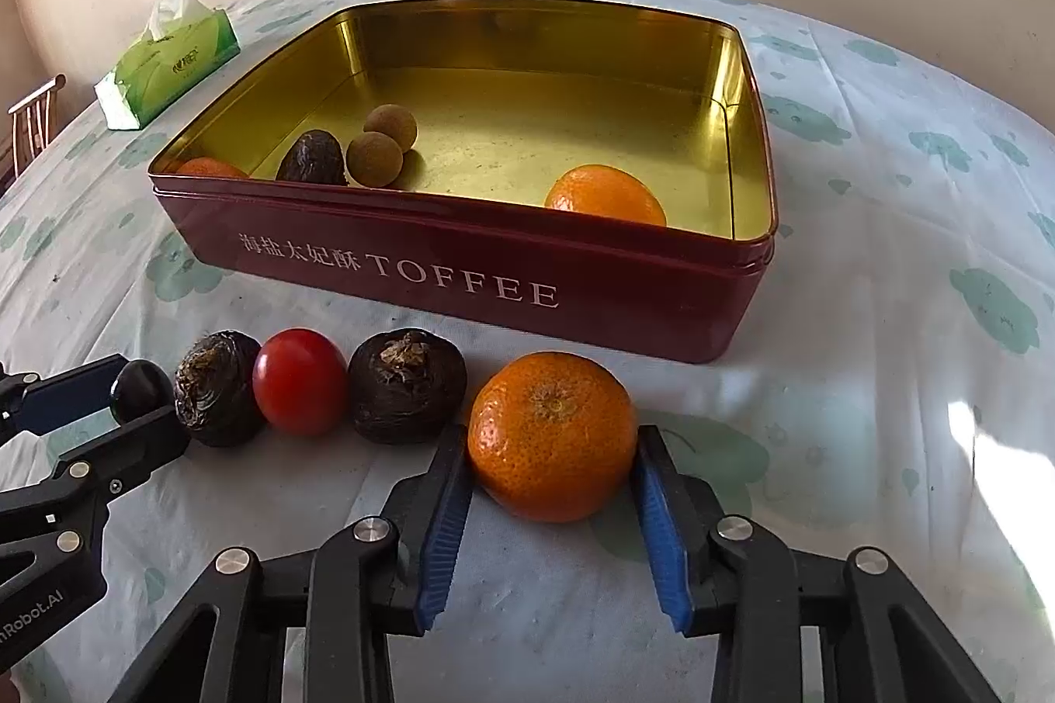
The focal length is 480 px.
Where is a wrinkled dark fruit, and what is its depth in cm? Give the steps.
Position in the image: (407, 376)
Endpoints: (407, 329), (407, 443)
Size in pixels = 443 - 329 = 114 px
Physical size: about 3.1 cm
Distance from the camera = focal length * physical size / size in pixels = 480 * 3.1 / 114 = 13.1 cm
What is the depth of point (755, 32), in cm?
32.2
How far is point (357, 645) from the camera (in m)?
0.047
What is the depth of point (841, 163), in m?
0.208
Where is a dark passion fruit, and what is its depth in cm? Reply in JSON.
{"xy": [317, 159], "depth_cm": 16.8}
